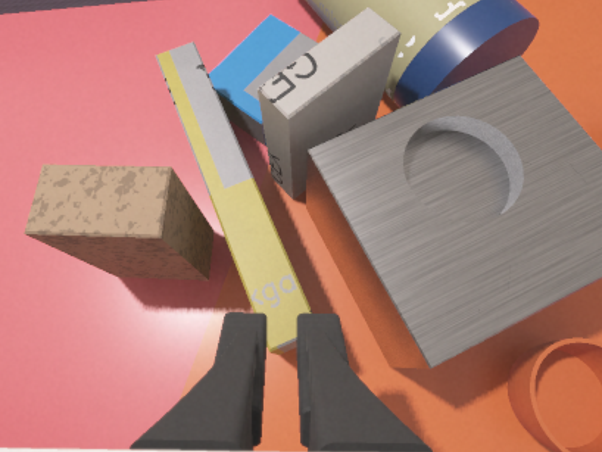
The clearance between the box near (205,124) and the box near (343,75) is 1.1 cm.
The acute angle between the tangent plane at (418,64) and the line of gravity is 32°.
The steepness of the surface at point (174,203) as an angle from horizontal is 90°.
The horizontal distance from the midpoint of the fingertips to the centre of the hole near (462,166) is 7.7 cm.
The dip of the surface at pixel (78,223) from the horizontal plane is 0°.
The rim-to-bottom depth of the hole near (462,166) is 1.0 cm.
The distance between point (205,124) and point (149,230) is 4.8 cm.
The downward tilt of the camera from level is 73°.
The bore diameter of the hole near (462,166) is 3.8 cm.
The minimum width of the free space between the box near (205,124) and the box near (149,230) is 0.7 cm.
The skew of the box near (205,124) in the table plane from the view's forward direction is 23°.
